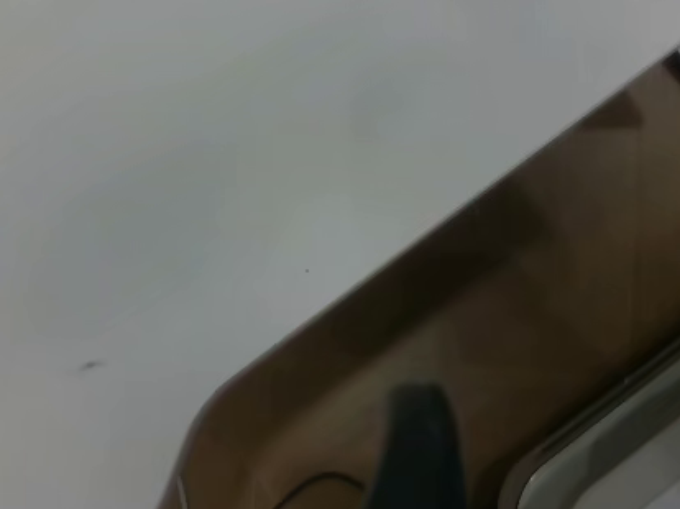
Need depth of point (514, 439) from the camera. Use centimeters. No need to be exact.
108 centimeters.
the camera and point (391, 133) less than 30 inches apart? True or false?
True.
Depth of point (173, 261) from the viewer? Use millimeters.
367 millimeters.
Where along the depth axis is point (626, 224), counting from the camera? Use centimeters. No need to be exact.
114 centimeters.
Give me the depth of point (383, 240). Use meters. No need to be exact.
0.37 meters.
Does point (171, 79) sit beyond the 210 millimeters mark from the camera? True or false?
True.
